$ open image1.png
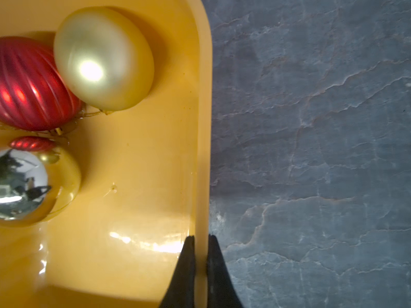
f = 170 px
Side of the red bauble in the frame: left.
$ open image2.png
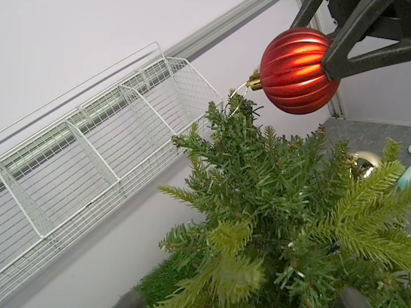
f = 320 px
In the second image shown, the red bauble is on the right.
